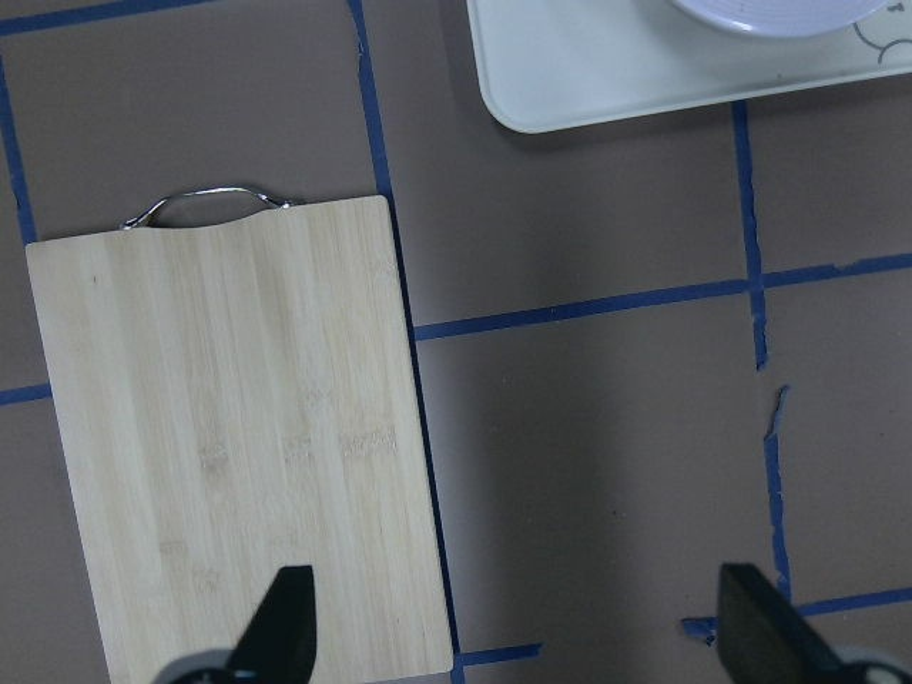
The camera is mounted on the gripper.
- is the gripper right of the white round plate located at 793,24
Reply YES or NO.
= NO.
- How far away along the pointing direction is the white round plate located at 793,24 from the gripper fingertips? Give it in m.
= 0.285
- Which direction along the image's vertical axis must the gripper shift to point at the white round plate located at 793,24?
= up
